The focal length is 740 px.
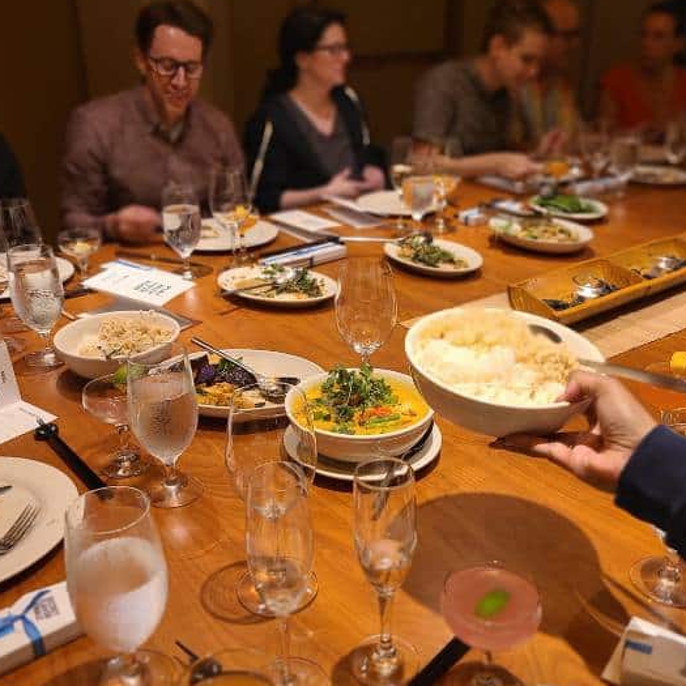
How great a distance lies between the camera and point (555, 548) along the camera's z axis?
1034mm

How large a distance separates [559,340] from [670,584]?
14.5 inches

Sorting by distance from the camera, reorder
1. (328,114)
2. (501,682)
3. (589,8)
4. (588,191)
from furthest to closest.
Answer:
(589,8) > (328,114) > (588,191) > (501,682)

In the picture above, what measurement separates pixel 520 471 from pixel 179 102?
213cm

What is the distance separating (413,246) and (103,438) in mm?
1124

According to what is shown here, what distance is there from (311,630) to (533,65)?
10.8ft

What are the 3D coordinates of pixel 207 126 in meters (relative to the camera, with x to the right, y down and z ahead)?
(-0.54, -0.87, 3.01)

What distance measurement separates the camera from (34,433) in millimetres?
1290

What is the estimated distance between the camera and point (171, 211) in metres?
1.95

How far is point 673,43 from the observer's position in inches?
173

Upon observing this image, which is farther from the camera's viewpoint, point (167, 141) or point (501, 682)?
point (167, 141)

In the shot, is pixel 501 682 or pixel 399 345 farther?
pixel 399 345

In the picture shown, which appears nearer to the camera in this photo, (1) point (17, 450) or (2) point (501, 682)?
(2) point (501, 682)

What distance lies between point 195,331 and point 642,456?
108 centimetres

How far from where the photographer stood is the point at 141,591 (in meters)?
0.77

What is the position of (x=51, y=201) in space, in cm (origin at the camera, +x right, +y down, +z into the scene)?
(-164, -79, 420)

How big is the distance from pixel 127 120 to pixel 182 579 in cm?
225

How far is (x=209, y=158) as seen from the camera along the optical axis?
3.00 metres

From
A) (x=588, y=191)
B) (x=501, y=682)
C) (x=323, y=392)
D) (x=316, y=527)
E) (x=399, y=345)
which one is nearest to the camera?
(x=501, y=682)

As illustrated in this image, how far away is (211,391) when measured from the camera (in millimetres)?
1363

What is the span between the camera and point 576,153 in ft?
11.5

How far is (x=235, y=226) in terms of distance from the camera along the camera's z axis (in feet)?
6.91

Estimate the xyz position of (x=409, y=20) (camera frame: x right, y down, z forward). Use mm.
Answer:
(453, -2192, 5124)
